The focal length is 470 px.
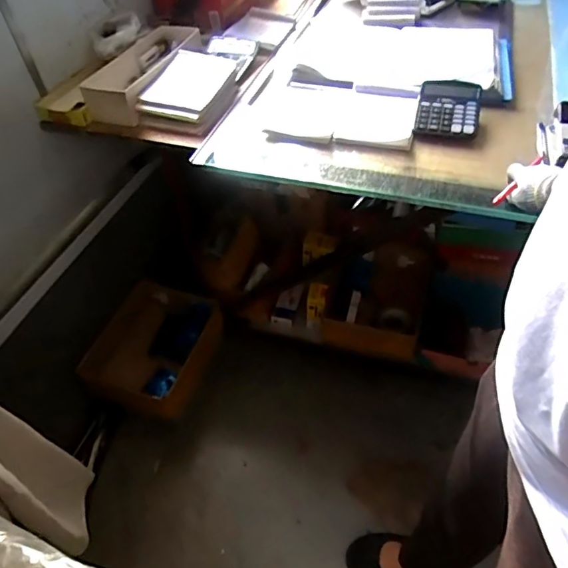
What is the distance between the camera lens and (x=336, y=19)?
1369 millimetres

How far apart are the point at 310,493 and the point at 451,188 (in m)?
0.891

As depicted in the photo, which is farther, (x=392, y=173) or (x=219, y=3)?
(x=219, y=3)

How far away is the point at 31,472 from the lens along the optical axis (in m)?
0.866

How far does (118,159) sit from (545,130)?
1100 mm

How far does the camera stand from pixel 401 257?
1.530 m

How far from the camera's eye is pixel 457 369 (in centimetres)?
131.2

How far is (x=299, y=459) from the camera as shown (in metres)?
1.327

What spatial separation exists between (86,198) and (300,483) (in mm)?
1010

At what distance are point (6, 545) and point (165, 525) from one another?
2.605 ft

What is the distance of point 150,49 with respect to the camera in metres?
1.131

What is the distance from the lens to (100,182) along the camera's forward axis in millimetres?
1375

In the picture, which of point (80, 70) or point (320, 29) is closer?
point (80, 70)

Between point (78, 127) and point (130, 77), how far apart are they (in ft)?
0.631

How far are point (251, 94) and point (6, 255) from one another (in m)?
0.823

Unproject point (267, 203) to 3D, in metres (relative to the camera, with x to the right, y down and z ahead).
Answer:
(-0.050, -0.246, 1.436)

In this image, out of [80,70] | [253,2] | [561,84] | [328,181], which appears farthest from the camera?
[253,2]

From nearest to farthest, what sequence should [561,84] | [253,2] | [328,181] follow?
1. [328,181]
2. [561,84]
3. [253,2]

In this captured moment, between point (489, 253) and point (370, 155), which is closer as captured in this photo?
point (370, 155)

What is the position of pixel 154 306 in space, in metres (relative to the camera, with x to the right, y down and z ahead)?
(-0.386, 0.069, 1.410)

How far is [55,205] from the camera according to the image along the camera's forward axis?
51.89 inches

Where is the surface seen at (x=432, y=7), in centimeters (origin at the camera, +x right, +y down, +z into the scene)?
(39.6, -73.6, 125.8)

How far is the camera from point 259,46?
1159 millimetres
